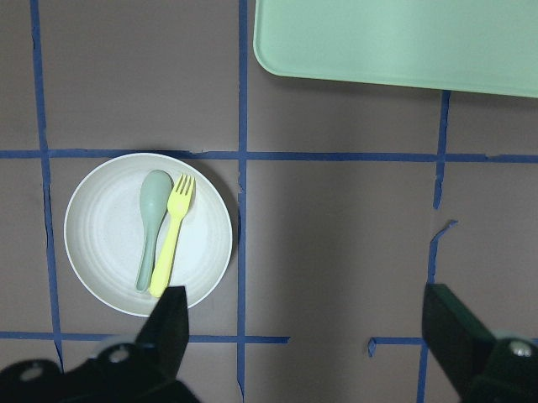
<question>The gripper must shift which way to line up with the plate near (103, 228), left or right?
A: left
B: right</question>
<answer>A</answer>
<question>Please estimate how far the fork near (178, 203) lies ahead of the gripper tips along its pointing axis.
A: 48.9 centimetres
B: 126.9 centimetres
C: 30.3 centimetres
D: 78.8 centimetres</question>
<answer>C</answer>
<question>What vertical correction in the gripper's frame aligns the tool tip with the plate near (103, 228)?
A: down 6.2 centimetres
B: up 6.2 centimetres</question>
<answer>A</answer>
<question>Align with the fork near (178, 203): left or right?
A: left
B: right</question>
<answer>A</answer>
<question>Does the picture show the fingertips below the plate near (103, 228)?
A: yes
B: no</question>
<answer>A</answer>
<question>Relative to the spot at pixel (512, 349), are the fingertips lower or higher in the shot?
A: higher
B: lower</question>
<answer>A</answer>
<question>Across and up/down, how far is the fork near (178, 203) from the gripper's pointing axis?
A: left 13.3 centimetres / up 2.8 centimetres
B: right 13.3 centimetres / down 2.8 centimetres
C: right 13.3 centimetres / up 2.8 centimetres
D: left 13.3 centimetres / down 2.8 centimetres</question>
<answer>D</answer>
